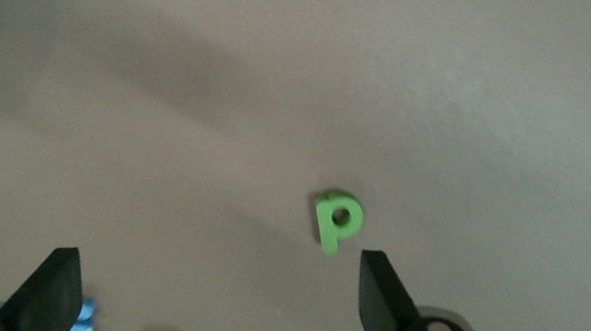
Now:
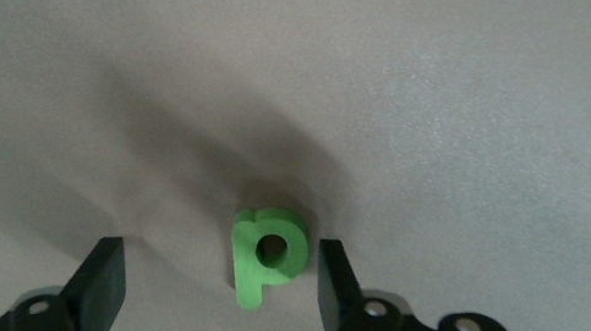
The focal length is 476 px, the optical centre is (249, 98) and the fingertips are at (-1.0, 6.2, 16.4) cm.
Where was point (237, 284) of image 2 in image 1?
[322, 240]
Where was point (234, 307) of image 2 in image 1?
[321, 254]
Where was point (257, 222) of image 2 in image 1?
[330, 200]
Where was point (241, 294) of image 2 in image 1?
[325, 246]
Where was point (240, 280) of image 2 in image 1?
[323, 237]
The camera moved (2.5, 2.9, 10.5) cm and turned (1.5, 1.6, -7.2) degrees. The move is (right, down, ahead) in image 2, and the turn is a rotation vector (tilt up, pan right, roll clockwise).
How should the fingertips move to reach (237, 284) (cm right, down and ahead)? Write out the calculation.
Same point in image 1: (322, 240)
Lens distortion: small
Without the rotation = (322, 240) rotated by (-1.5, -1.6, 7.2) degrees = (290, 260)
Shift in x = 290 − 237 = 53 px
Pixels from centre = 290 − 249 = 41 px
Depth = (focal length × move right − pixels from centre × move ahead) / shift = (476 × 2.5 − 41 × 10.5) / 53 = (1190 − 430.5) / 53 = 759.5 / 53 = 14.3 cm
Right of the camera = (x − centre x) × depth / focal length = (237 − 249) × 14.3 / 476 = -0.4 cm
Down from the camera = (y − centre y) × depth / focal length = (284 − 98) × 14.3 / 476 = 5.6 cm
From the fingertips = (right, down, depth) − fingertips = (-0.4, 5.6, 14.3) − (-1.0, 6.2, 16.4) = (0.6, -0.6, -2.1) cm
Would the fingertips close on that exact spot? yes
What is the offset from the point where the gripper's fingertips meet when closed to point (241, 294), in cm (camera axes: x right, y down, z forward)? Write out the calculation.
Same point in image 1: (325, 246)
Lens distortion: small
Without the rotation = (325, 246) rotated by (-1.5, -1.6, 7.2) degrees = (292, 267)
Shift in x = 292 − 241 = 51 px
Pixels from centre = 292 − 249 = 43 px
Depth = (focal length × move right − pixels from centre × move ahead) / shift = (476 × 2.5 − 43 × 10.5) / 51 = (1190 − 451.5) / 51 = 738.5 / 51 = 14.5 cm
Right of the camera = (x − centre x) × depth / focal length = (241 − 249) × 14.5 / 476 = -0.2 cm
Down from the camera = (y − centre y) × depth / focal length = (294 − 98) × 14.5 / 476 = 6.0 cm
From the fingertips = (right, down, depth) − fingertips = (-0.2, 6.0, 14.5) − (-1.0, 6.2, 16.4) = (0.8, -0.2, -1.9) cm
Would the fingertips close on that exact spot? yes
